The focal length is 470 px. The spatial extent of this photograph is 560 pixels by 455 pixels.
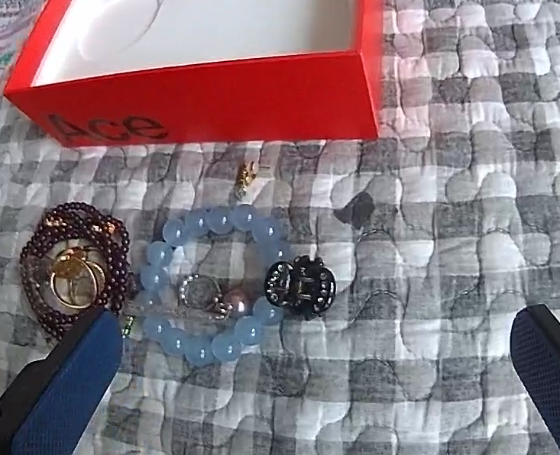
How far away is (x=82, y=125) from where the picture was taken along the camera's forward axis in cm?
22.4

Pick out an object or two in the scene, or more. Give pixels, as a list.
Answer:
- blue bracelet (212, 294)

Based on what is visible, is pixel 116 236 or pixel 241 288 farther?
pixel 116 236

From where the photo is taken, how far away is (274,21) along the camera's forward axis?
0.628ft

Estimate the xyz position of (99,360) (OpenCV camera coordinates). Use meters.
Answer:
(-0.042, 0.031, 0.100)

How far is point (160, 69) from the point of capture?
170 millimetres

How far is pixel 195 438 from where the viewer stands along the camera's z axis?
0.17 metres

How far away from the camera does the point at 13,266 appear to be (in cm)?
23.0

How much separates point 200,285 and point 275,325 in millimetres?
38

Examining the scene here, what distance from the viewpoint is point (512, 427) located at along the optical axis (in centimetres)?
14.3

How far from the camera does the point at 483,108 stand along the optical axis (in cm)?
18.8

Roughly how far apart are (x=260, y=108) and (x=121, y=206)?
8.9 centimetres

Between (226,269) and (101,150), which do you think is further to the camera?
(101,150)

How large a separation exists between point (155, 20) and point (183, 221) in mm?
104

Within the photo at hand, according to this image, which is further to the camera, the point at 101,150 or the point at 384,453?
the point at 101,150

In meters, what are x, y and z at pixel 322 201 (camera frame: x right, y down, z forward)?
(0.018, -0.011, 0.196)

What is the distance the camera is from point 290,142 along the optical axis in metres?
0.21

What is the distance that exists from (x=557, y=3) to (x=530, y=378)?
0.20m
